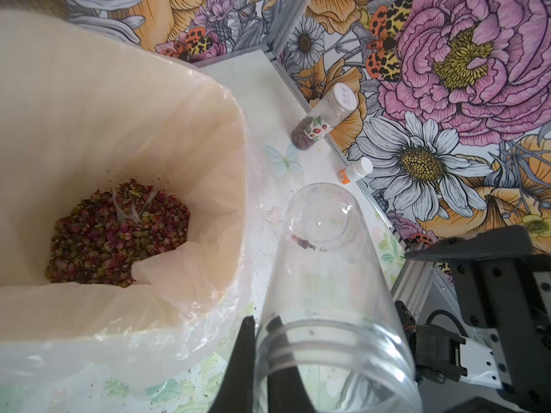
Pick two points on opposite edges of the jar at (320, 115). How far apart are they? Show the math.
Actual size ~ 6.2 cm
Opposite edges: (312, 108), (333, 127)
Size in the image = sqrt((333 - 312)**2 + (127 - 108)**2) = 28 px
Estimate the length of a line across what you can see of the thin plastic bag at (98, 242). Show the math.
Actual size ~ 22.6 cm
Opposite edges: (98, 35), (98, 363)
Size in the image = 363 - 35 = 328 px
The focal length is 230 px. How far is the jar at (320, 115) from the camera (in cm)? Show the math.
Distance = focal length * actual size / size in the image = 230 * 6.2 / 28 = 50.9 cm
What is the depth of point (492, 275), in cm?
19.0
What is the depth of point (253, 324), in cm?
8.8
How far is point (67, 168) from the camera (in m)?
0.282
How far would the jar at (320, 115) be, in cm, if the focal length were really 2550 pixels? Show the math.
Distance = focal length * actual size / size in the image = 2550 * 6.2 / 28 = 564.6 cm
